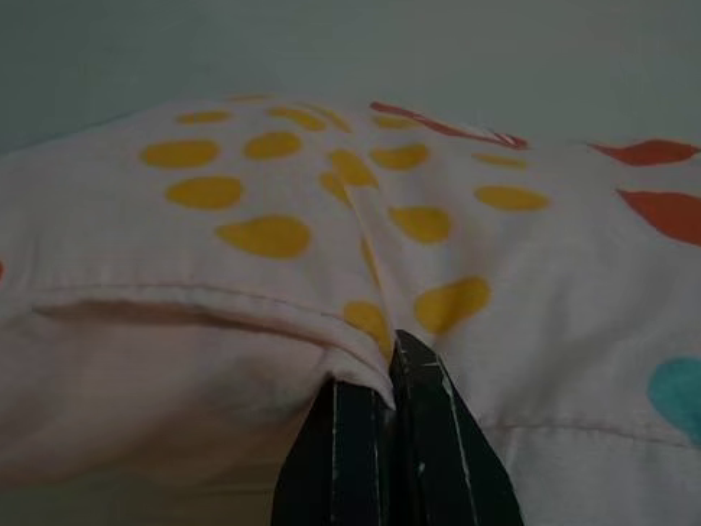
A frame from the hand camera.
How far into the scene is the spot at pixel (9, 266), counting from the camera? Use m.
Maybe 0.10 m.
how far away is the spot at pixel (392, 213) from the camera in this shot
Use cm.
Roughly 14 cm.
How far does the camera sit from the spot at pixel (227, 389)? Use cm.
Its depth is about 9 cm.
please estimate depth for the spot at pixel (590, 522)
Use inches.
3 in from the camera.
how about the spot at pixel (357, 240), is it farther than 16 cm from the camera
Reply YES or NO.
NO
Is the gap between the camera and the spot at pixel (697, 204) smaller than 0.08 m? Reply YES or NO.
NO
